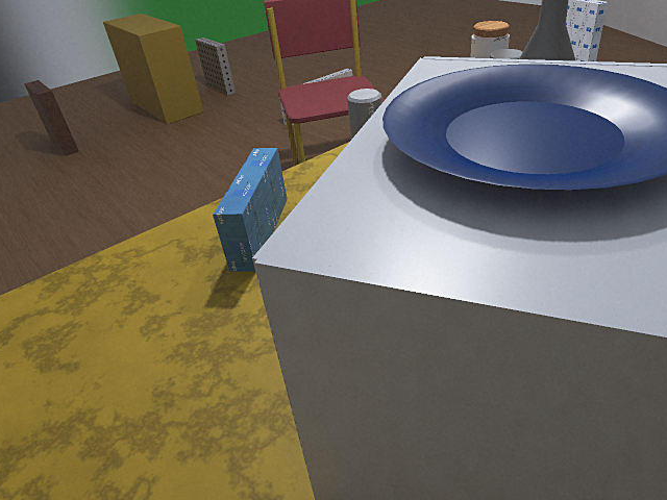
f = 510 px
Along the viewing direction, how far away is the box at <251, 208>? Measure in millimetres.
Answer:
646 mm
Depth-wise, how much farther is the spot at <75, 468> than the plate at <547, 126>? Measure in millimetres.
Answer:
125 mm
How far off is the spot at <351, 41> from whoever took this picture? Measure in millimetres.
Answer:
2420 mm
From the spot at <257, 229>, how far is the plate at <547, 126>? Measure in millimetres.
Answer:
414 mm
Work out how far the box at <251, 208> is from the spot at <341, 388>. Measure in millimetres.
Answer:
390 mm
